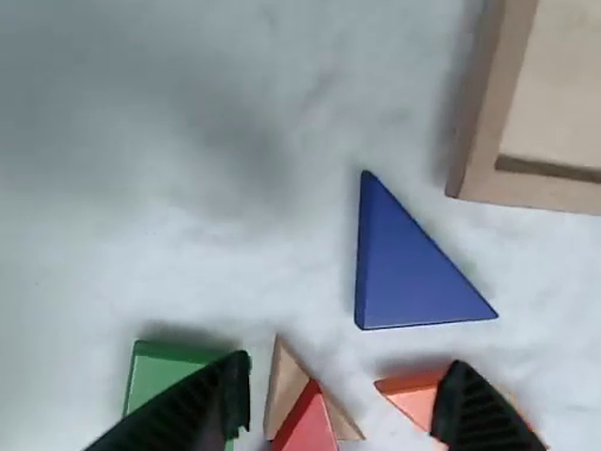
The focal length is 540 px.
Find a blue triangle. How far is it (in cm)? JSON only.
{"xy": [410, 285], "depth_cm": 18.7}
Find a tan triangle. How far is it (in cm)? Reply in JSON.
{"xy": [289, 378], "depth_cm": 18.6}
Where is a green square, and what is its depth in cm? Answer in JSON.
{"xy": [160, 363], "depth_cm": 16.6}
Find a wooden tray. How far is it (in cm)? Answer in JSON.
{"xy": [548, 138], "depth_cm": 18.8}
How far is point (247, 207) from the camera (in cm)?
16.5
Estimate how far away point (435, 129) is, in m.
0.173
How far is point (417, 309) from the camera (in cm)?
19.1
